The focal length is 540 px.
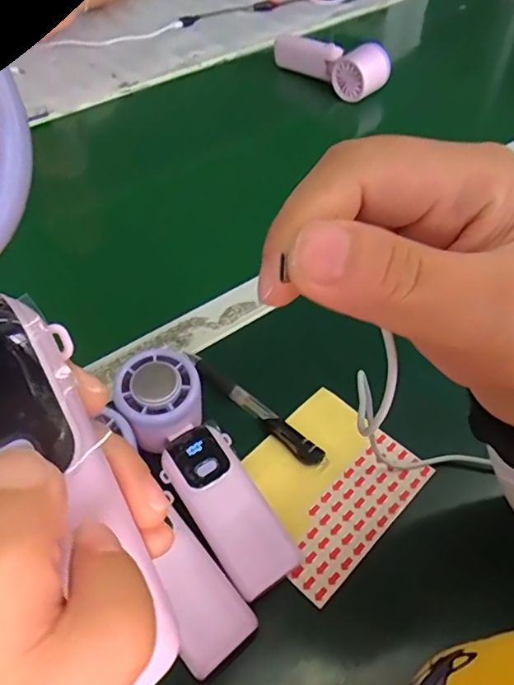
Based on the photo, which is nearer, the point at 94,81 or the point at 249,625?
the point at 249,625

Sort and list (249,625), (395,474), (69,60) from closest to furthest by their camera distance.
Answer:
(249,625) < (395,474) < (69,60)

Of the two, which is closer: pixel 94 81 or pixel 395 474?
pixel 395 474

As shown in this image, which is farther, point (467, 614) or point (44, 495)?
point (467, 614)

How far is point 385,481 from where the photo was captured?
0.358 meters

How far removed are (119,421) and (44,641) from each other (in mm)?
251

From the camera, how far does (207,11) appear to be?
89.2cm

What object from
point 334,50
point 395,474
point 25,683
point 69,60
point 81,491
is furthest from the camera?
point 69,60

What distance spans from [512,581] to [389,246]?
33.8cm

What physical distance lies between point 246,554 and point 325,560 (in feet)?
0.168

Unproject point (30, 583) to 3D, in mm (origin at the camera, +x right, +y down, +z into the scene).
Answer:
(-37, 39, 88)

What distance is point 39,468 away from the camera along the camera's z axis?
104 millimetres

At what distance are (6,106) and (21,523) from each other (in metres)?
0.070

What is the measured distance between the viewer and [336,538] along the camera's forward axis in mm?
337

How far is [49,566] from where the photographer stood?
9.1cm

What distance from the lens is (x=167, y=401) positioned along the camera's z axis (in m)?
0.344

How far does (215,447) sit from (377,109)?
0.577m

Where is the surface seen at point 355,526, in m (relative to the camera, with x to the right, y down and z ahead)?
(0.062, 0.117, 0.340)

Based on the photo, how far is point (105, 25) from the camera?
89.3 cm

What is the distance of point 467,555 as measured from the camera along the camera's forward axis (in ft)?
1.242

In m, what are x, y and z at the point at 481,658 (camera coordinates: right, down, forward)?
(0.094, 0.132, 0.225)

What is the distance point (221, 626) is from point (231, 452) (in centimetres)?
10.0

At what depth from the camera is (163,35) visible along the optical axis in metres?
0.828
